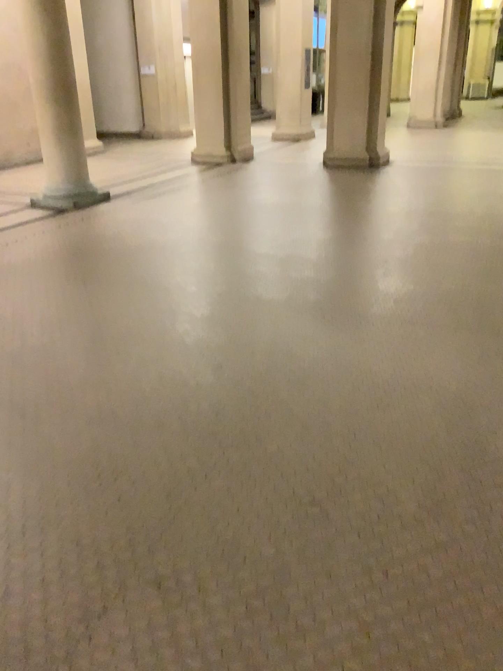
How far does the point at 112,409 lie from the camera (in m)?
2.71

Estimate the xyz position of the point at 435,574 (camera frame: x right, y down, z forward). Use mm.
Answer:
(582, 776, 1757)

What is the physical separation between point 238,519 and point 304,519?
24cm

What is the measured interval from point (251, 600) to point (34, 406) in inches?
62.5

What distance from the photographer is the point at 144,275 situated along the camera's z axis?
4656 mm

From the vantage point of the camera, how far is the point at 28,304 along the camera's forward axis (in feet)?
13.5

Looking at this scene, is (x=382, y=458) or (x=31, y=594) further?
(x=382, y=458)

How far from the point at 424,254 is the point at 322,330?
1925mm

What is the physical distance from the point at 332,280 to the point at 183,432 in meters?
2.32

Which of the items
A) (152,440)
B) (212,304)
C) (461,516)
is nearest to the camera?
(461,516)

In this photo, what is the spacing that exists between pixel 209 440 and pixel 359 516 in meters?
0.75

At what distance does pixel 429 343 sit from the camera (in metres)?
3.33

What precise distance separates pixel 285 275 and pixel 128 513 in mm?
2867

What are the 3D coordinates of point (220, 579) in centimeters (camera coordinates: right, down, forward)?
(-10, 79, 176)

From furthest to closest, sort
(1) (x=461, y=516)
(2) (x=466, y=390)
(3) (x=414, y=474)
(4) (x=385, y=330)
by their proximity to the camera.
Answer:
1. (4) (x=385, y=330)
2. (2) (x=466, y=390)
3. (3) (x=414, y=474)
4. (1) (x=461, y=516)

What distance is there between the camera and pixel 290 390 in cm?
283

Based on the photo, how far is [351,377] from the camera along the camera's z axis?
9.66ft

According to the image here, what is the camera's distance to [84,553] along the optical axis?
1.88m

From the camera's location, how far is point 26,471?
229cm

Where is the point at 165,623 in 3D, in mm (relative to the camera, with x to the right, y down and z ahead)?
(-249, 861, 1622)

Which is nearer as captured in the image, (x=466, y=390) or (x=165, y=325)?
(x=466, y=390)

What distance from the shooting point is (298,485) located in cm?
217

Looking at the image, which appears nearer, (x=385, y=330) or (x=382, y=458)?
(x=382, y=458)
